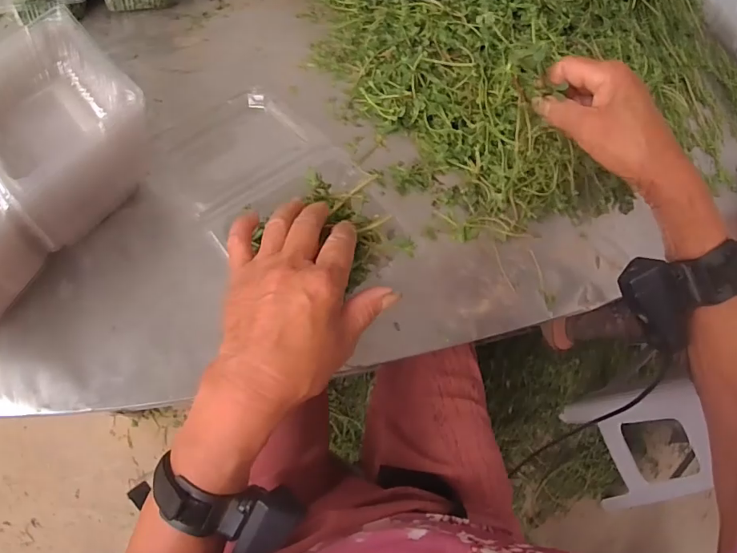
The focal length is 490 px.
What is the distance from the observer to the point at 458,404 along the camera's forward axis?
532mm

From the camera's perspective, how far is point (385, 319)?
0.406 metres

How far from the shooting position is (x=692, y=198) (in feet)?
0.868

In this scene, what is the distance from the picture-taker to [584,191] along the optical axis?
48.9 cm

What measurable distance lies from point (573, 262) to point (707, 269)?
0.199 metres

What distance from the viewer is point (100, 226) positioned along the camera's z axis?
0.377m

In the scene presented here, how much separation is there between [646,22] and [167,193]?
0.721 m

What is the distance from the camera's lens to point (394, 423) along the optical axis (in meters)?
0.560

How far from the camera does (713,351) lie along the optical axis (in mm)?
284

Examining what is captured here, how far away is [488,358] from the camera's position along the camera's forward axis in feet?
3.877

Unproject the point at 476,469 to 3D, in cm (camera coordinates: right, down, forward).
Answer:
(11.4, 21.1, 49.6)

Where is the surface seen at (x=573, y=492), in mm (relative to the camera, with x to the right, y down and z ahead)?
(542, 597, 1161)

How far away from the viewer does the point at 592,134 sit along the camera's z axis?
11.34 inches

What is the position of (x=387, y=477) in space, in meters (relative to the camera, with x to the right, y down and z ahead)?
(0.020, 0.226, 0.520)
